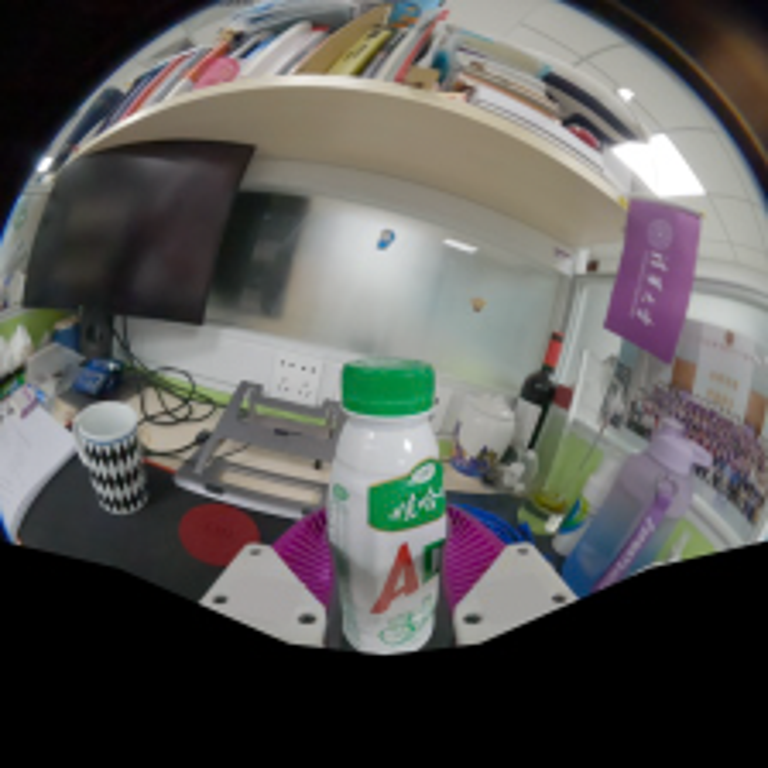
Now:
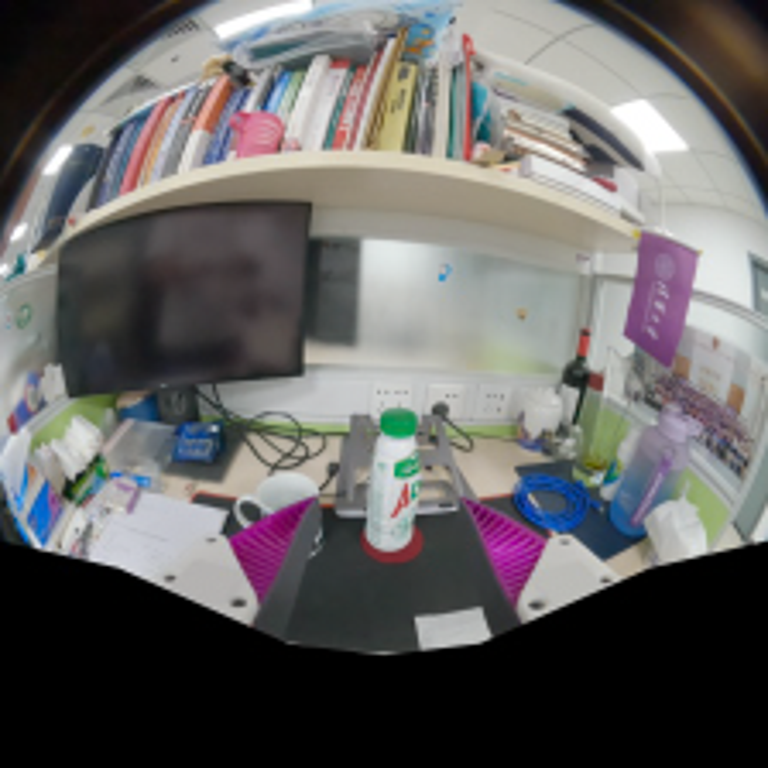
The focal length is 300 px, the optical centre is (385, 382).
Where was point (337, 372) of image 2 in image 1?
[242, 332]
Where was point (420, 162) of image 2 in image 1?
[344, 82]
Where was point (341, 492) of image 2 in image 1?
[192, 460]
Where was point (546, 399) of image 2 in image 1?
[494, 409]
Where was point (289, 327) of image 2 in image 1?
[198, 267]
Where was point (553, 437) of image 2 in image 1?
[497, 461]
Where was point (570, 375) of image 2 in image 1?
[532, 389]
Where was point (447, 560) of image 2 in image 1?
hidden
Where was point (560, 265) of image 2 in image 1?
[533, 256]
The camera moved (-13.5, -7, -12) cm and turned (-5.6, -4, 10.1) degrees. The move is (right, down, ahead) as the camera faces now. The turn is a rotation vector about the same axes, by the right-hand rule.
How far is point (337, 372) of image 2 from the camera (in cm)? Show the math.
Match in image 1: (242, 332)
Lens distortion: too large to triangulate
Depth ≈ 60.7 cm
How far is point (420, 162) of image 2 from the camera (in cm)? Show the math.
Match in image 1: (344, 82)
Lens distortion: too large to triangulate
Depth ≈ 28.7 cm
